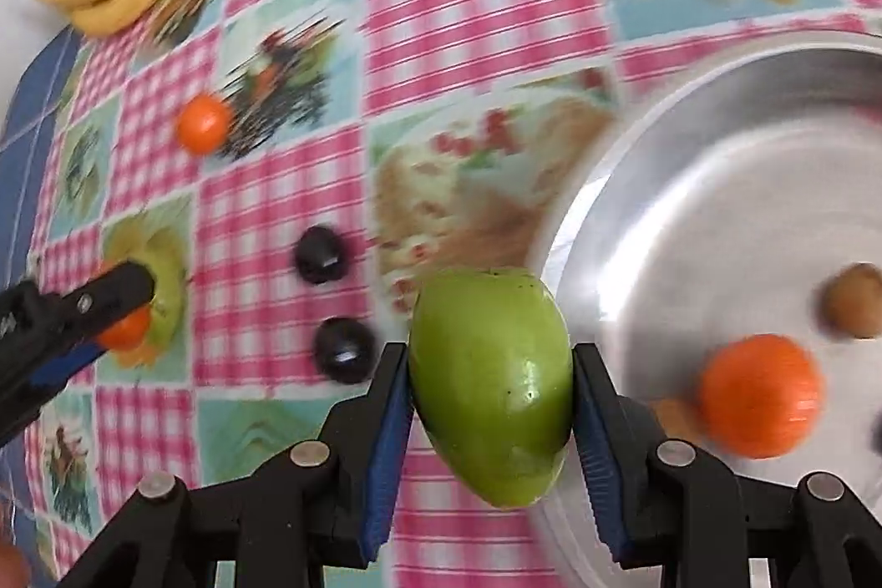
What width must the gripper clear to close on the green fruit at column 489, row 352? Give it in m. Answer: about 0.034 metres
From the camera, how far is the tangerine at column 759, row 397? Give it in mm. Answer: about 128 millimetres
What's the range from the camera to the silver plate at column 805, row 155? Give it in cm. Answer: about 16.9 centimetres
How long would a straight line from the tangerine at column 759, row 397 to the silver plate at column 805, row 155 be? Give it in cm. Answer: about 9.7 centimetres
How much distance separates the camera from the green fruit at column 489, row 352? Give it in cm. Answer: about 10.0 centimetres
